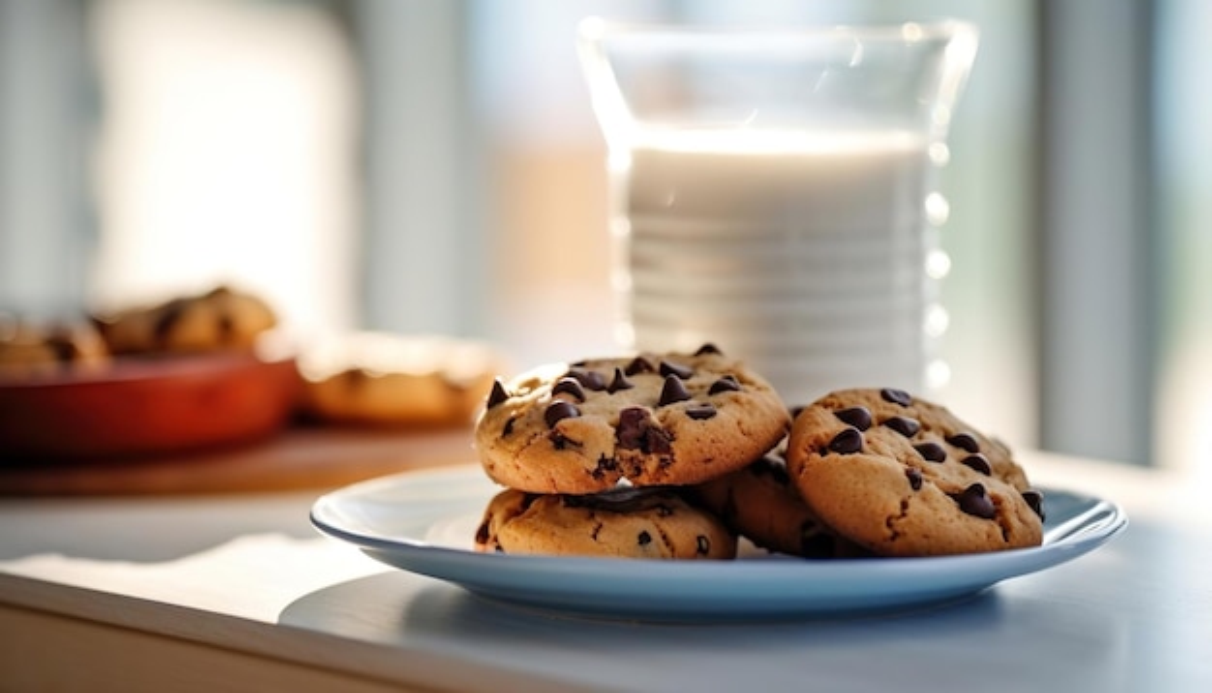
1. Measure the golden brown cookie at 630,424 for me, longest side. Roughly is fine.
0.07 m, roughly.
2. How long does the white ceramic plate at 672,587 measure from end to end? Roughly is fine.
It's 0.18 m long.
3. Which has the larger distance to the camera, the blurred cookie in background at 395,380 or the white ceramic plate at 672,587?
The farther one is the blurred cookie in background.
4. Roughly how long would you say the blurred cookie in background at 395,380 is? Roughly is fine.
0.06 m, roughly.
